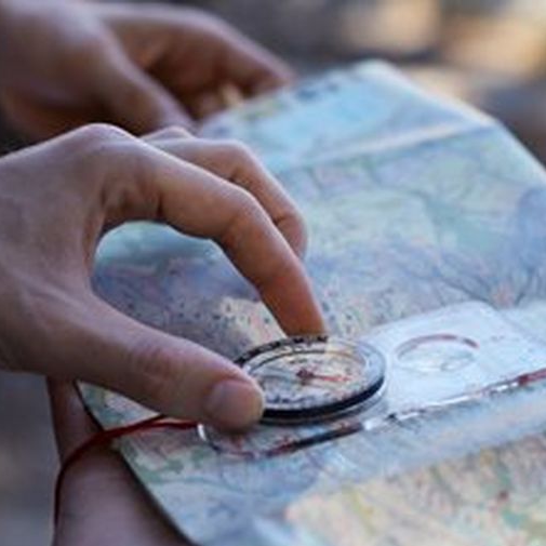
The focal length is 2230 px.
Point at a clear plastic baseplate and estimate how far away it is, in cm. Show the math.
Position in the image: (416, 376)
Edges: (218, 451), (530, 337)
Span in pixels = √((530 - 218)² + (451 - 337)²) = 332 px
Physical span ≈ 10.0 cm
Distance = focal length · physical span / span in pixels = 2230 · 10.0 / 332 = 67.2 cm
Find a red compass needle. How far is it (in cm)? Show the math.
Position in the image: (316, 376)
Edges: (296, 374), (348, 380)
Span in pixels = √((348 - 296)² + (380 - 374)²) = 52 px
Physical span ≈ 1.6 cm
Distance = focal length · physical span / span in pixels = 2230 · 1.6 / 52 = 68.6 cm
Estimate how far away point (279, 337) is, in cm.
69.4
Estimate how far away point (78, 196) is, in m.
0.679
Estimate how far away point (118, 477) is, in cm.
64.6
